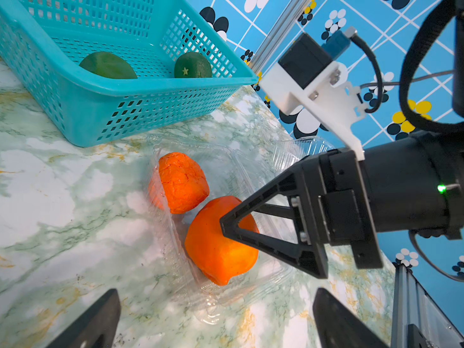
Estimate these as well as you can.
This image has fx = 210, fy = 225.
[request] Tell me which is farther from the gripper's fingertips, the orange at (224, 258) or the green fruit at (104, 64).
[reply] The green fruit
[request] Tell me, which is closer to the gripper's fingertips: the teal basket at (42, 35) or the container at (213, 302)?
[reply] The container
